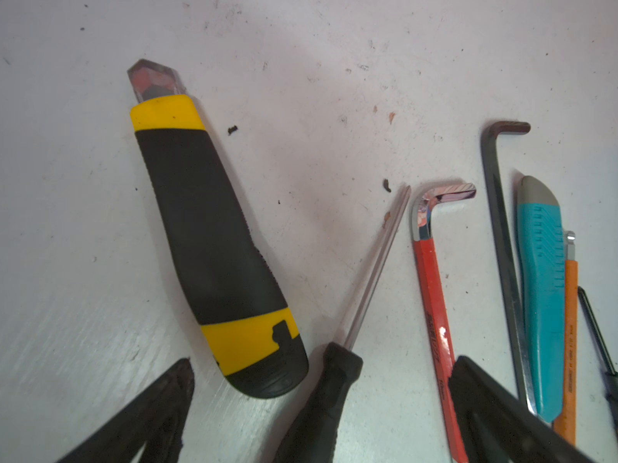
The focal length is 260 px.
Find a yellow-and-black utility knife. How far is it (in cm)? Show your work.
Location: (236, 299)
Edges: (129, 69), (280, 394)
Size in pixels = √((280 - 129)² + (394 - 69)²) = 358 px
Physical size ≈ 16.1 cm
Distance from the camera = focal length × physical size / size in pixels = 260 × 16.1 / 358 = 11.7 cm
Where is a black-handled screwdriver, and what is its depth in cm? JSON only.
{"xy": [308, 444], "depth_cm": 11.7}
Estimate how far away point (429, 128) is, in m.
0.179
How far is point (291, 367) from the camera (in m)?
0.122
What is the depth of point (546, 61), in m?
0.223
